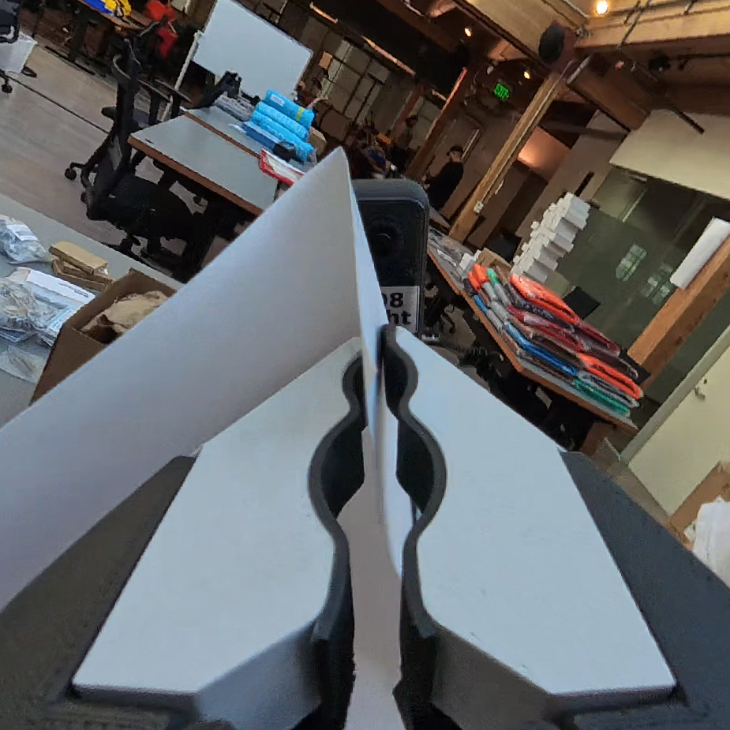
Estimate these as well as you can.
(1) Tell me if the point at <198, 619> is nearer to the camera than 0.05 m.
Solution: Nope
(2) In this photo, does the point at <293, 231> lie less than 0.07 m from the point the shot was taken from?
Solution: Nope
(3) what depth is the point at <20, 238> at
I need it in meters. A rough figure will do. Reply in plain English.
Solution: 1.26 m.
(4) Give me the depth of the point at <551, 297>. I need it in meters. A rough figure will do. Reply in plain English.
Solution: Approximately 3.38 m.
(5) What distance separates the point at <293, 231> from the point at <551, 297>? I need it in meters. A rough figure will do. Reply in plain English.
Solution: approx 3.41 m
